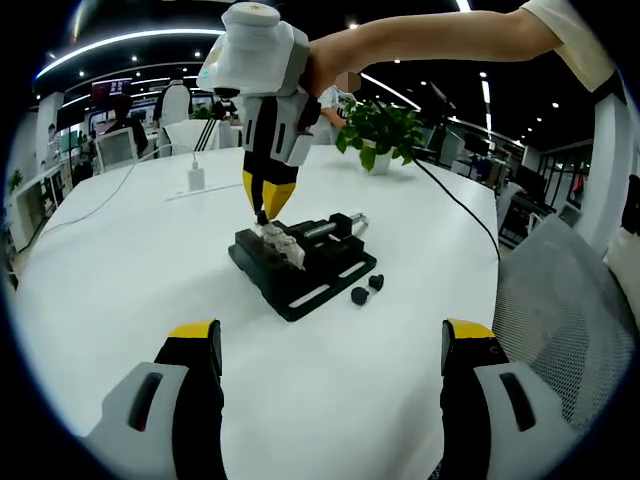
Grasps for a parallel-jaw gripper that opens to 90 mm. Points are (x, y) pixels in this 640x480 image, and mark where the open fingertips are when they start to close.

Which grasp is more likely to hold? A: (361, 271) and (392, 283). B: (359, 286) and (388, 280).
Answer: B

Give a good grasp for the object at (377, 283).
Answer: [[358, 279], [391, 289]]

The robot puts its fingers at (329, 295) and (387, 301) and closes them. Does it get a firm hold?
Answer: Yes

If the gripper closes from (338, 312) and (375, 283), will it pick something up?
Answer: No

